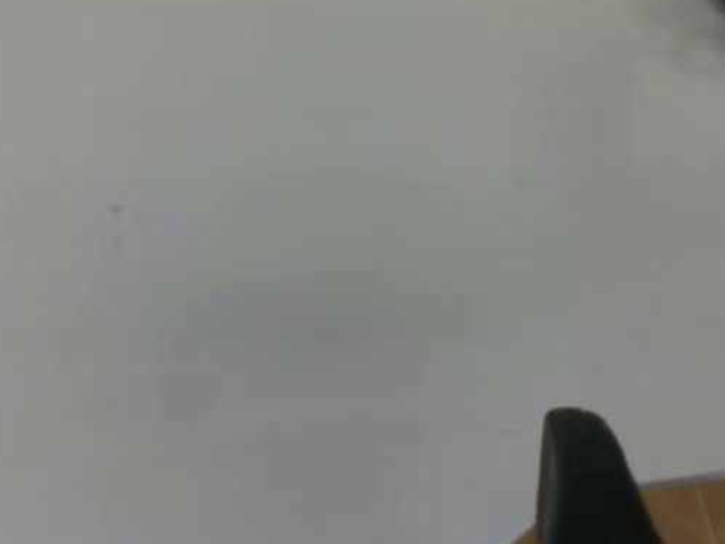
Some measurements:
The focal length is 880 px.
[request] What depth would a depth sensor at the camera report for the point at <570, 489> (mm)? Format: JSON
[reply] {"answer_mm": 100}
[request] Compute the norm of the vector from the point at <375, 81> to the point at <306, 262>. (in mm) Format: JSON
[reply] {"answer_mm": 134}
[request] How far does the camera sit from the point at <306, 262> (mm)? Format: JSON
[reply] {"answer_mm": 516}
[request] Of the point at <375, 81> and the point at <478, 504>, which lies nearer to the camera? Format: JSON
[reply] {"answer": "point at <478, 504>"}
